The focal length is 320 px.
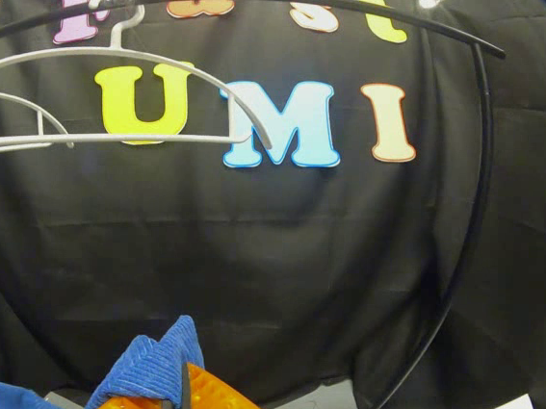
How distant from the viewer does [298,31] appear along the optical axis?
90.0 centimetres

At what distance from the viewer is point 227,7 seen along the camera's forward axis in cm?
85.4

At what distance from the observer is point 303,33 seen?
90.4 cm

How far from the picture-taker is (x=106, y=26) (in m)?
0.770

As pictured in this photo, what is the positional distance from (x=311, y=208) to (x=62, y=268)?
0.823 meters

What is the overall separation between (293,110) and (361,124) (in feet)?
0.759

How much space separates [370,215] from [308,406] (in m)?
0.912

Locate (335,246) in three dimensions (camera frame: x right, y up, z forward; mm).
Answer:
(206, -147, 974)

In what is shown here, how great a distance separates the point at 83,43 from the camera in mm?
759

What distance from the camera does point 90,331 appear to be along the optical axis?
0.822 meters

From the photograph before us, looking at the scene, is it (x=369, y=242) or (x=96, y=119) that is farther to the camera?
(x=369, y=242)

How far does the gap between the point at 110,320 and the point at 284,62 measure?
111.7 cm

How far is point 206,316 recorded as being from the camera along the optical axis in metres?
0.921

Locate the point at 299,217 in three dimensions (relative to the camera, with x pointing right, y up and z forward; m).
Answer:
(0.081, -0.045, 0.944)

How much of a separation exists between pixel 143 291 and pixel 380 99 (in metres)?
1.049

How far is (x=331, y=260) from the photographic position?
3.212 feet

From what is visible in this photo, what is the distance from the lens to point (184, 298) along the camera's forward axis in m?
0.898

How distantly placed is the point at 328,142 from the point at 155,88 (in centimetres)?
55.7

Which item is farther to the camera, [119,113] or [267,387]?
[267,387]

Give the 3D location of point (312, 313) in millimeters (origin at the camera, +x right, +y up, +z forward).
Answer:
(156, -414, 1008)
